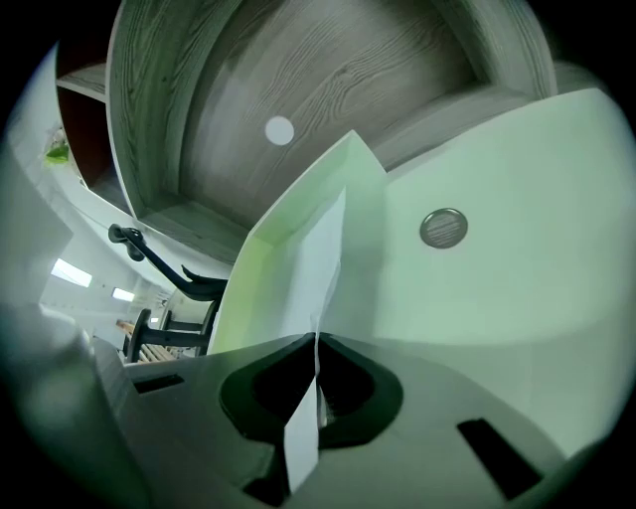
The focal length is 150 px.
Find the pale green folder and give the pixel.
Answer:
(478, 289)

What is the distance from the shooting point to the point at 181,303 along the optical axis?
2.862 ft

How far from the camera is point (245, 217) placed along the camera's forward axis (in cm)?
39.8

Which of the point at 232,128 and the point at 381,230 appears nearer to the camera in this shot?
the point at 381,230

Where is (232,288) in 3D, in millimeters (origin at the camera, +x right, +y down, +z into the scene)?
(-112, 42, 177)

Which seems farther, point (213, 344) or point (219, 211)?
point (219, 211)

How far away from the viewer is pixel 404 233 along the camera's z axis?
0.095 meters

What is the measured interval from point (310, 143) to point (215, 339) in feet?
1.038

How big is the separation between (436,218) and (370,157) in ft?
0.264

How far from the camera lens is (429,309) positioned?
0.215ft

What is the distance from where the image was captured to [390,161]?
140mm

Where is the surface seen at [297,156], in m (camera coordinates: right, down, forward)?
(-0.036, -0.181, 0.240)

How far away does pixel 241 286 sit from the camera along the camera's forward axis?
0.621ft

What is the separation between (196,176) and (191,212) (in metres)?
0.110

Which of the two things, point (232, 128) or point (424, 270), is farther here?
point (232, 128)

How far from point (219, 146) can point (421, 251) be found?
0.358 meters

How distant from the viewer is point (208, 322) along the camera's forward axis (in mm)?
539

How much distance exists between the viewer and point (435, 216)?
0.264ft
